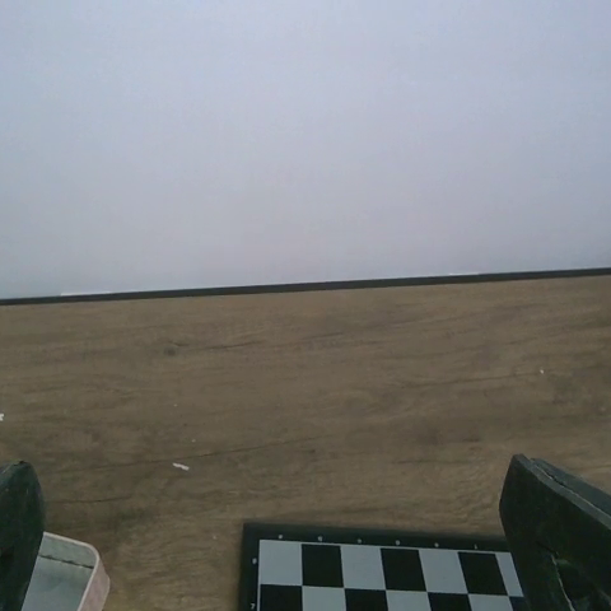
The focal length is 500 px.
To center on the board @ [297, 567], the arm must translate right.
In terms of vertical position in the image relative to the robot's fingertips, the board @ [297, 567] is further down.
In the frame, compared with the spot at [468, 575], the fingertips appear higher.
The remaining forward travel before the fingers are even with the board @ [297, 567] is 190 mm.
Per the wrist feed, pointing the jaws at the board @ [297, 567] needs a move down.
